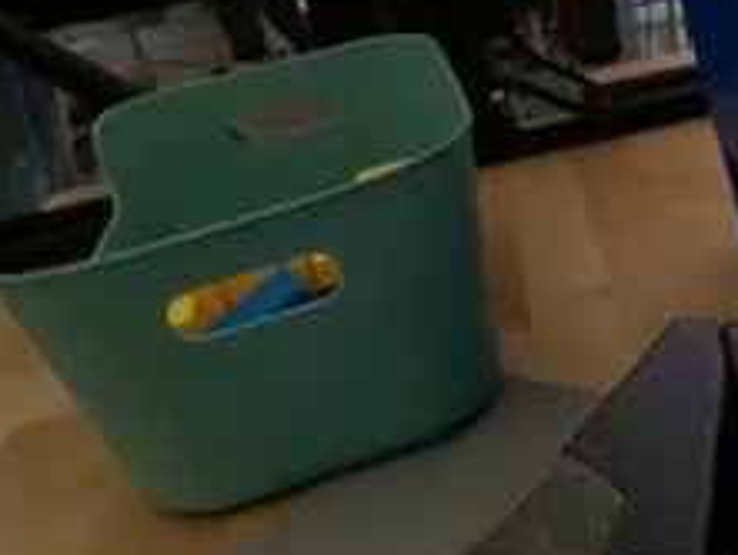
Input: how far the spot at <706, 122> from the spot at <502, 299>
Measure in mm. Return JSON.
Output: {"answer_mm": 272}
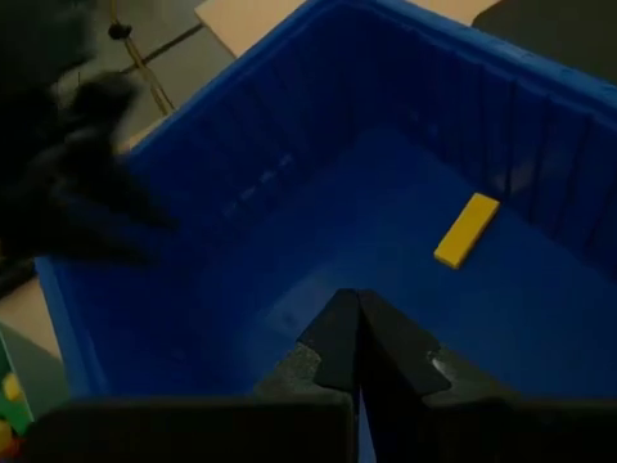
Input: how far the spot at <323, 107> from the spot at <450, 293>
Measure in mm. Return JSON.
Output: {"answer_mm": 273}
